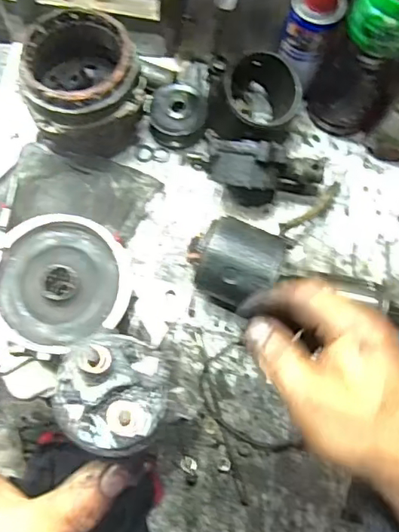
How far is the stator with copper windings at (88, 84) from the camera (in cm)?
58.9
